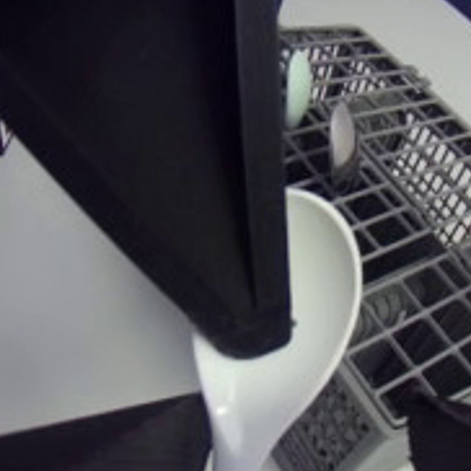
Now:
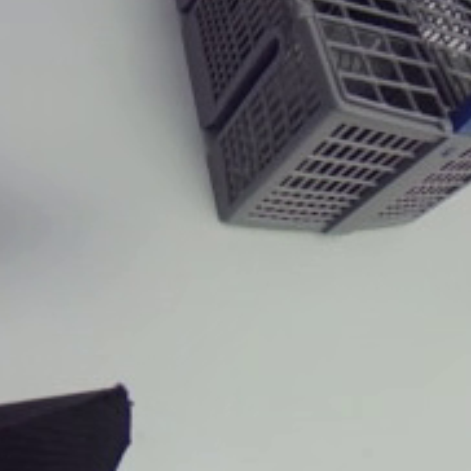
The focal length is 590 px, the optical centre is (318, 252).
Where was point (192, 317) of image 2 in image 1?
out of view
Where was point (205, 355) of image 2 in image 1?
out of view
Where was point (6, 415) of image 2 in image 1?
on the gripper
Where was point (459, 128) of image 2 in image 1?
out of view
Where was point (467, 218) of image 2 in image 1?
out of view
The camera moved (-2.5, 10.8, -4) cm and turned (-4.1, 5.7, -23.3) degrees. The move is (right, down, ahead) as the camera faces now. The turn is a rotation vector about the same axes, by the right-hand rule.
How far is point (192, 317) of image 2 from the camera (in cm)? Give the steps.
In image 1: out of view, so can't triangulate
Estimated depth ≈ 28.7 cm
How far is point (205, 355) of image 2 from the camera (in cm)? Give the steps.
In image 1: out of view, so can't triangulate
Estimated depth ≈ 28.2 cm
